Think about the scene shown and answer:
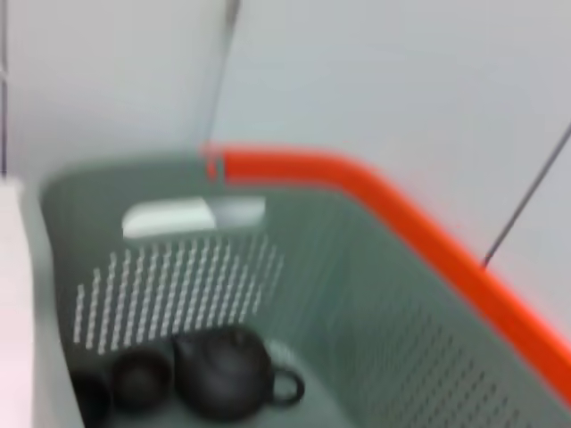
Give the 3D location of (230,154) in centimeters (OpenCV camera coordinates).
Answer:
(-4.7, -4.8, 41.7)

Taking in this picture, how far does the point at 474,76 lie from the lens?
402 mm

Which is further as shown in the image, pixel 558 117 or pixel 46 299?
pixel 558 117

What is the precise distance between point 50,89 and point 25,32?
0.070m

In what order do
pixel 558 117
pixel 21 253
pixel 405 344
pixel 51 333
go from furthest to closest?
pixel 21 253
pixel 405 344
pixel 558 117
pixel 51 333

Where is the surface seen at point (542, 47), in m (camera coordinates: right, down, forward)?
(0.165, -0.112, 0.360)

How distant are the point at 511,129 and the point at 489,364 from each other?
0.162m

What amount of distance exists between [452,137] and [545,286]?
0.423 ft

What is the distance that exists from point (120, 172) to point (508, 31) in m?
0.280

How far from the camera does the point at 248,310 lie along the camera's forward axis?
464mm

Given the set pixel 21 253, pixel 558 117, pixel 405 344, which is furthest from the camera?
pixel 21 253

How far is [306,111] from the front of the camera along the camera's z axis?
570 millimetres

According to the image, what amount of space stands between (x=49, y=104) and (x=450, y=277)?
513 millimetres

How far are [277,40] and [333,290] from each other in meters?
0.297

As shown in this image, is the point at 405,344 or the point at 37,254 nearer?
the point at 37,254

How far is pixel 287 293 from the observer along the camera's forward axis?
1.544 ft

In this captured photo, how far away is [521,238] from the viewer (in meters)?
0.383

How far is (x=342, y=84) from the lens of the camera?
0.521 m

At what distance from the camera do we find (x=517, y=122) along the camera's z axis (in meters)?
0.378

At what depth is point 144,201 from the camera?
0.363m

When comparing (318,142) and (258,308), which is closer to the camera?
(258,308)

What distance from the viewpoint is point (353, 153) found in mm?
514

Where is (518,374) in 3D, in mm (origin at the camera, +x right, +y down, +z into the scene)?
(147, 102, 352)
